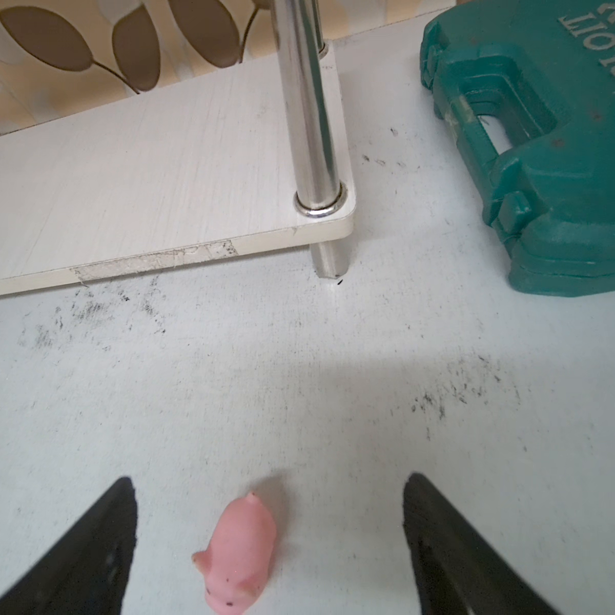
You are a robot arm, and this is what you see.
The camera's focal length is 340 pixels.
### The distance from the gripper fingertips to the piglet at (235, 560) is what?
0.096 m

